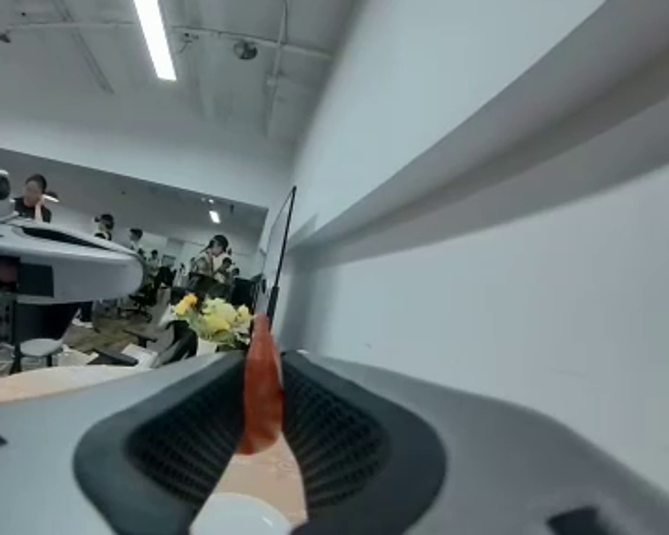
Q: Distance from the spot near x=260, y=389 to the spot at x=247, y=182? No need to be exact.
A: 3.4 m
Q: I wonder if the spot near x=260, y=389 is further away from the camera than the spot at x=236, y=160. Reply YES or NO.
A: NO
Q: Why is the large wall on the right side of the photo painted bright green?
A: The wall on the right is not green; it is white.
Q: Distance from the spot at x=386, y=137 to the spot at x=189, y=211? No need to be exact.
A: 4.4 m
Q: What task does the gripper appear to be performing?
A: Holding a reddish-orange item above a table
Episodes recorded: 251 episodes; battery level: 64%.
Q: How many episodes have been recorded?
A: A total of 251 episodes have been recorded.
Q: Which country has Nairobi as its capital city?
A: Kenya
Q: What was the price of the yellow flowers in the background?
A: The photo cannot show what the flowers cost.
